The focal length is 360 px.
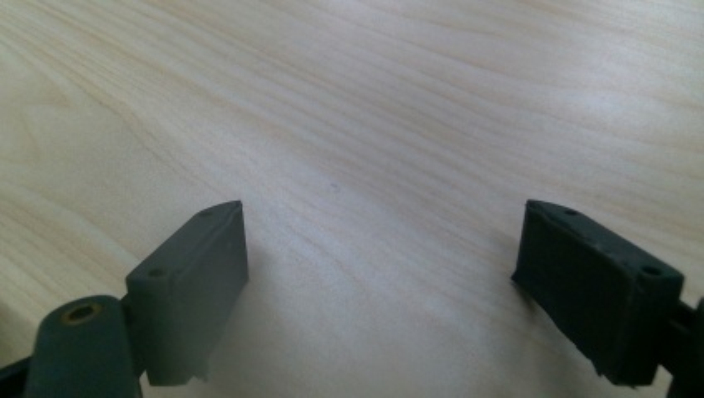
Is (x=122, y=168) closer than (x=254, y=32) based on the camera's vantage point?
Yes

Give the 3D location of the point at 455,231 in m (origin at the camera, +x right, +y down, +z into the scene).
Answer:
(0.032, 0.010, 0.109)

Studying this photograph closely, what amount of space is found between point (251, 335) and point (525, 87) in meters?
0.128

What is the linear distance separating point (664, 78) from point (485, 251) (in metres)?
0.106

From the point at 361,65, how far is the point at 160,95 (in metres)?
0.077

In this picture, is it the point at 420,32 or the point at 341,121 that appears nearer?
the point at 341,121

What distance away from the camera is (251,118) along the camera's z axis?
0.129 m

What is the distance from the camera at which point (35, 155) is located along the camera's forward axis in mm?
122

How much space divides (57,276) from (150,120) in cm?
5.8

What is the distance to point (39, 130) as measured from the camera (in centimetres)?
12.7

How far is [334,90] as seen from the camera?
13.5cm

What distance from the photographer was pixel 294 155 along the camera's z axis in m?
0.122

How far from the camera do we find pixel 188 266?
0.201 feet

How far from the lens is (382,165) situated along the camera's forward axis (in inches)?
4.71

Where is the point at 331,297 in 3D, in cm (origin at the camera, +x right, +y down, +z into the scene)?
(-0.5, 2.8, 10.0)

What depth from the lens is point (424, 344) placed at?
3.70 inches

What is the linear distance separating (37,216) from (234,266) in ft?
0.255

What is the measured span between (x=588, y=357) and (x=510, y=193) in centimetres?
5.7

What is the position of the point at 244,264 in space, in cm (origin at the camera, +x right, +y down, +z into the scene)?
(-2.8, 1.8, 9.7)

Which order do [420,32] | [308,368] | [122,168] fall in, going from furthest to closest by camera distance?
[420,32], [122,168], [308,368]

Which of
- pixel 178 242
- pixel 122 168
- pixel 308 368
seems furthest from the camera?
pixel 122 168

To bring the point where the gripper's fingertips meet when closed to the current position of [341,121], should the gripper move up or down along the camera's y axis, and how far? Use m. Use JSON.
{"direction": "up", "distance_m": 0.034}

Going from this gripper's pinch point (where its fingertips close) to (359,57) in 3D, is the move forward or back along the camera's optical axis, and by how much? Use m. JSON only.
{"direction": "forward", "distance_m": 0.031}

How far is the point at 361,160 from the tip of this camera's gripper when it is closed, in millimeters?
22

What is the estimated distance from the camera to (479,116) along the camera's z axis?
0.129 metres

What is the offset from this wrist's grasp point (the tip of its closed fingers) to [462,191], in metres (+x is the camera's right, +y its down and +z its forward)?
(0.027, -0.009, 0.002)
